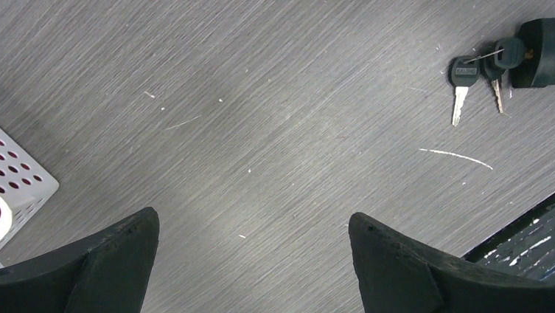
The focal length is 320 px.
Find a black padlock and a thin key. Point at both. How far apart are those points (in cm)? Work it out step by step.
Black padlock: at (542, 71), depth: about 27.1 cm
Thin key: at (464, 70), depth: about 29.1 cm
Gap in the image plane: about 5.4 cm
Depth gap = 29.1 - 27.1 = 2.0 cm
Straight-line distance = sqrt(gap in the image plane^2 + depth gap^2) = sqrt(5.4^2 + 2.0^2) = 5.8 cm
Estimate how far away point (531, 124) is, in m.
0.309
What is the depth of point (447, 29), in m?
0.289
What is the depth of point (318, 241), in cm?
33.4
